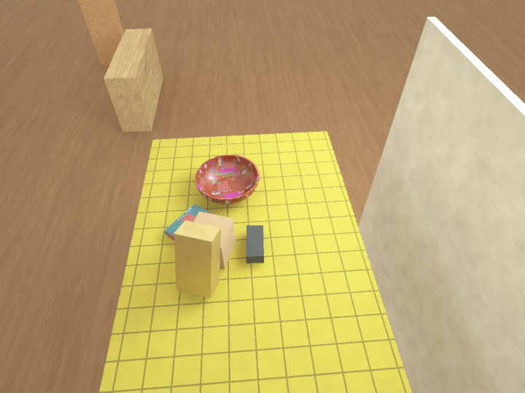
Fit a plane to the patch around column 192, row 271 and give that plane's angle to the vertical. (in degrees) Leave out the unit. 20
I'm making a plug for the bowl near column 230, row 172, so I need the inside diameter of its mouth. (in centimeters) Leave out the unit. 15.2
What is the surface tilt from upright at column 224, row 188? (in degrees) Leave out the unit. 90
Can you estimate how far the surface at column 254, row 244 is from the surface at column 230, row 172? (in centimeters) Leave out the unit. 25.6
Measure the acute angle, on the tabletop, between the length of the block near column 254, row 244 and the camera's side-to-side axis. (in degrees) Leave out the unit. 89
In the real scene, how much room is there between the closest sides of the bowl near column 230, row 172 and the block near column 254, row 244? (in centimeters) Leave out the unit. 7.1
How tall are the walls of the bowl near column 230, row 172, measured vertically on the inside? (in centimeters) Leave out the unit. 4.6
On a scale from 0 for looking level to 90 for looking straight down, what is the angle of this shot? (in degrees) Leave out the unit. 48
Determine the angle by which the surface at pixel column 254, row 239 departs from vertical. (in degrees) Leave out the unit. 90
